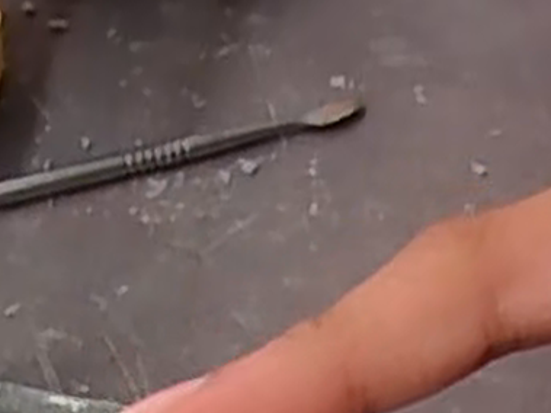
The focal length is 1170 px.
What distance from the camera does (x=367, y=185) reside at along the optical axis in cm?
23.2

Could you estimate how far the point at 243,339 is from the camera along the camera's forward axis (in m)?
0.204

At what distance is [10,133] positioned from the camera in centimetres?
23.3

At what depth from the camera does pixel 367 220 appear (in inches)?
8.90

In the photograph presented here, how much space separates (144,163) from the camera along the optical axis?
228 mm

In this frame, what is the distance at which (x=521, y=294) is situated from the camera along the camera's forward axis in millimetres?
116

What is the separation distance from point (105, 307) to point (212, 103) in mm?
59

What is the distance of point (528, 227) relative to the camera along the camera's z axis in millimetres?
118

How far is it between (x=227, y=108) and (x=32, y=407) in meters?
0.086

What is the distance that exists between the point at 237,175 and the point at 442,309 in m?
0.120

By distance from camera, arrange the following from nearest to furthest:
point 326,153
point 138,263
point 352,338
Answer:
point 352,338 → point 138,263 → point 326,153

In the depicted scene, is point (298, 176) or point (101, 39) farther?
point (101, 39)

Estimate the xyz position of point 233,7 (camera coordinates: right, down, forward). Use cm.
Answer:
(-1.0, -4.6, 27.1)

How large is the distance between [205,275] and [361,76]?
0.065m

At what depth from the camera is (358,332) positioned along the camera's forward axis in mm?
114

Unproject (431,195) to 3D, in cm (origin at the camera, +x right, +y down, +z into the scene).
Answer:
(3.0, -0.2, 23.3)

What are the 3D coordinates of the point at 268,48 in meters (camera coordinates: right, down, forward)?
(-0.002, -0.035, 0.259)

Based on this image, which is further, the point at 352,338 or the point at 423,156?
the point at 423,156

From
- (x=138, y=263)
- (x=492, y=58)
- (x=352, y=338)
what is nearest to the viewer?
(x=352, y=338)

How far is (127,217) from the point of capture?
0.222 metres

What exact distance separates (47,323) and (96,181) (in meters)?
0.035

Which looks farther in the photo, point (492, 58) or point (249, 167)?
point (492, 58)

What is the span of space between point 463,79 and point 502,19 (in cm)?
2.3
